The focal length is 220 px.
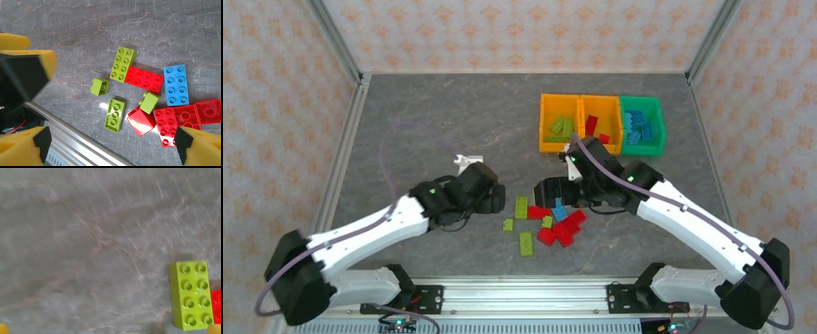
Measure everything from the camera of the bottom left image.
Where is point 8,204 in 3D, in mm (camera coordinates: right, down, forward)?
(-101, -46, 212)

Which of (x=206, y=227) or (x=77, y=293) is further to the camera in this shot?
(x=206, y=227)

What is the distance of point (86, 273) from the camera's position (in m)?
0.212

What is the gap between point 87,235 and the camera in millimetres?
219

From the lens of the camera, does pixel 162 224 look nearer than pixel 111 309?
No

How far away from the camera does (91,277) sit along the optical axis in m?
0.213

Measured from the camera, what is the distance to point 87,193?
0.744 feet

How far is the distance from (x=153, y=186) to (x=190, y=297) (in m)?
0.122

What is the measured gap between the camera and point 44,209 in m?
0.217

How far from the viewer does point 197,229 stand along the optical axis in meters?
0.240

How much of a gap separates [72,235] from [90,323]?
8.7cm

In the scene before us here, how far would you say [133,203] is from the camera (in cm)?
23.3

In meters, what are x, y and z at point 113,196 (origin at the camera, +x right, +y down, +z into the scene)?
(0.002, -0.057, 0.231)

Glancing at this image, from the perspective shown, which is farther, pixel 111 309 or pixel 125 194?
pixel 125 194

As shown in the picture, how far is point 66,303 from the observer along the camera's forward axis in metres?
0.204

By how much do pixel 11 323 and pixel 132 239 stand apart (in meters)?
0.141

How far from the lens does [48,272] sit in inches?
8.15

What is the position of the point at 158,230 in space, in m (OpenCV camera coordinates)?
(0.051, -0.022, 0.232)

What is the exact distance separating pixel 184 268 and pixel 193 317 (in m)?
0.045

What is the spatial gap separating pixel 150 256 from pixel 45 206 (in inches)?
4.69

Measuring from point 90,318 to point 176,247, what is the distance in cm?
11.5
